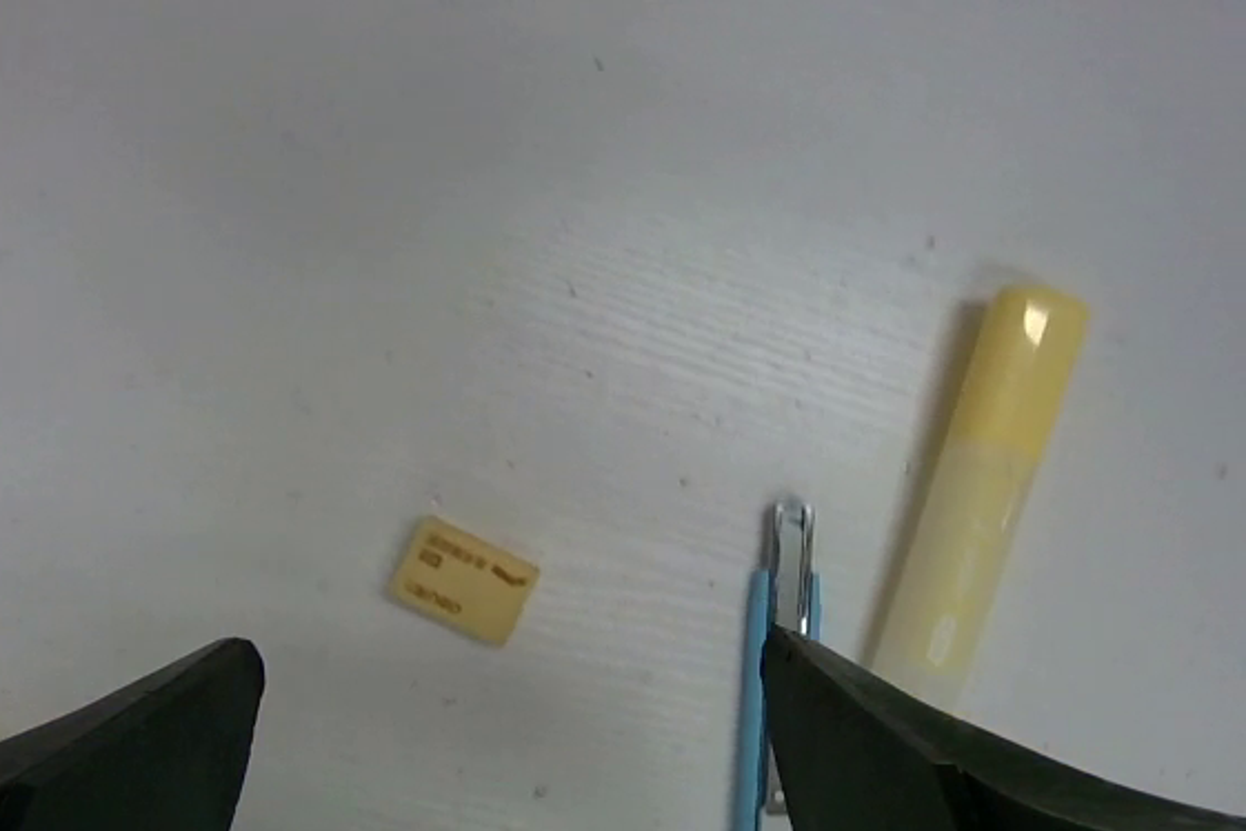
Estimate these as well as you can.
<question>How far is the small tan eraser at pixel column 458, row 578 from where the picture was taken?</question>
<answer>~21.8 cm</answer>
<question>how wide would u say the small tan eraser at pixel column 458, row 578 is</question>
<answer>~3.1 cm</answer>
